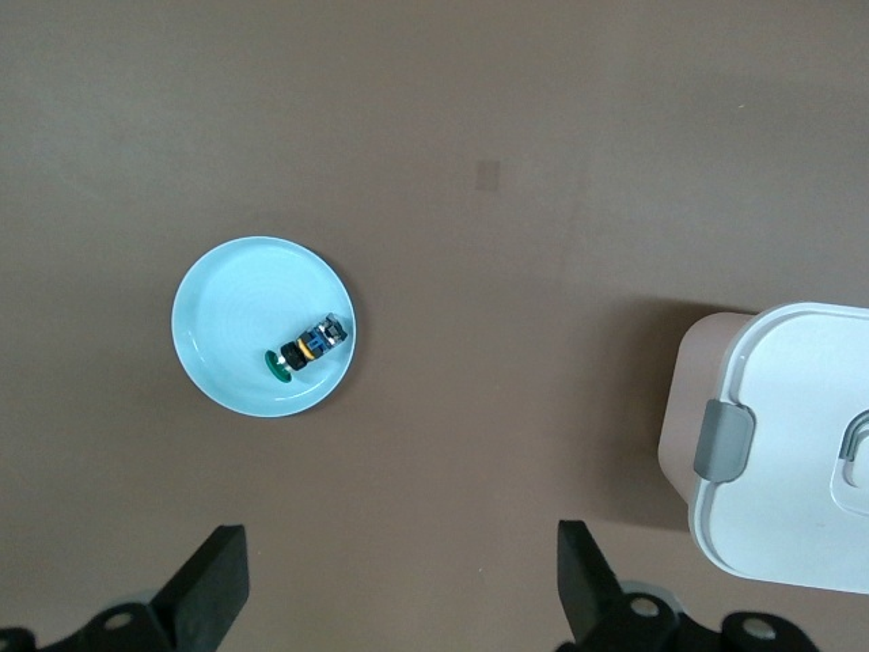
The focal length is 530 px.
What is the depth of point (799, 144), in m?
0.526
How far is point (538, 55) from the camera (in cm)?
50.7
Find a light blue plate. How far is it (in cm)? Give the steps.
Pixel: (254, 291)
Edge pixels: (173, 326), (355, 326)
Span in pixels = 355 − 173 = 182 px
Actual span ≈ 18.4 cm
Depth = focal length × actual span ÷ span in pixels = 530 × 18.4 ÷ 182 = 53.6 cm
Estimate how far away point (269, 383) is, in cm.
55.2
